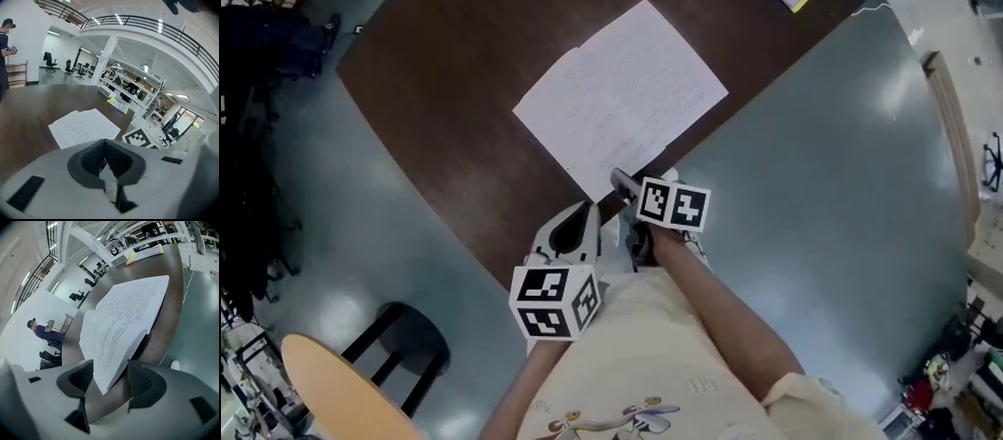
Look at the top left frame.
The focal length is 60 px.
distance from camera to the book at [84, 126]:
32 centimeters.
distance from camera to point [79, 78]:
429 centimeters.
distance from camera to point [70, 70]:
373 centimeters.
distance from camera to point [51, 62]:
232 centimeters.
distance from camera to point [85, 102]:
53 centimeters.
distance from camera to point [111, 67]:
203 centimeters.
